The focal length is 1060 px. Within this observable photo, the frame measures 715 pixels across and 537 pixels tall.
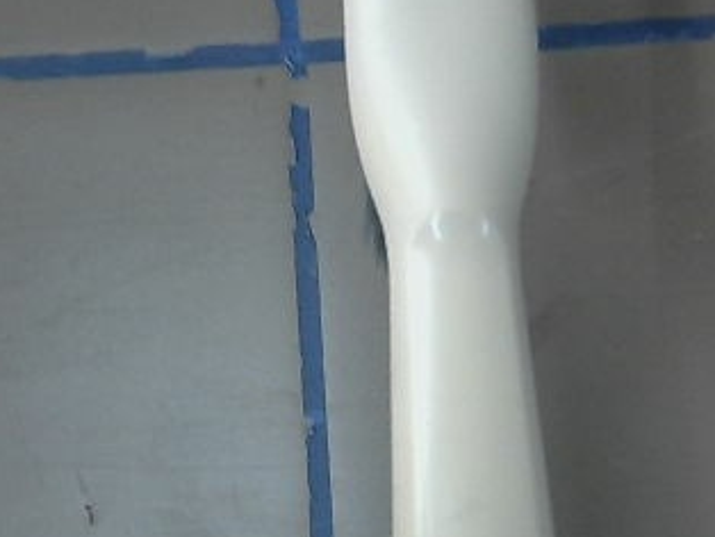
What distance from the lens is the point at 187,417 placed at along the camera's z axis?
0.463 meters

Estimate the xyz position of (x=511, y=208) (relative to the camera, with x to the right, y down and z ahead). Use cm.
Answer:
(2.4, -1.0, 16.7)

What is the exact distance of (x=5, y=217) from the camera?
465mm

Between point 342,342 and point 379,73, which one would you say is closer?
point 379,73

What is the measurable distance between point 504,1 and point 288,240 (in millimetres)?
285

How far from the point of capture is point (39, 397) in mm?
468

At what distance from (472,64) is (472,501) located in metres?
0.071

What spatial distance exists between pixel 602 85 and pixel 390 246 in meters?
0.292

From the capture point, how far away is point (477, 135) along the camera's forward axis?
17.0 centimetres

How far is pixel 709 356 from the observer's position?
1.459 ft

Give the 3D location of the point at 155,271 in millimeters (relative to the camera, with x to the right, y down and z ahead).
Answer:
(-87, 2, 461)

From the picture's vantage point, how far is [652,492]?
1.473 feet

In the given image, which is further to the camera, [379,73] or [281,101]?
[281,101]

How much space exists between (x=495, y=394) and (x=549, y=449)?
1.021 feet

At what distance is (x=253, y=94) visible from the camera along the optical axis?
17.90 inches

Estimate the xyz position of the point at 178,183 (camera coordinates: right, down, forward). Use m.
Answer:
(-0.077, -0.037, 0.459)

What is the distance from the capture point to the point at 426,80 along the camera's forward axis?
0.176 meters

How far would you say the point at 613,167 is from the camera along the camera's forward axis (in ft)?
1.457

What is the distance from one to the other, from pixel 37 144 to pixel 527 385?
14.00 inches

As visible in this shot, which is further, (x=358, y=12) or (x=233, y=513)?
(x=233, y=513)
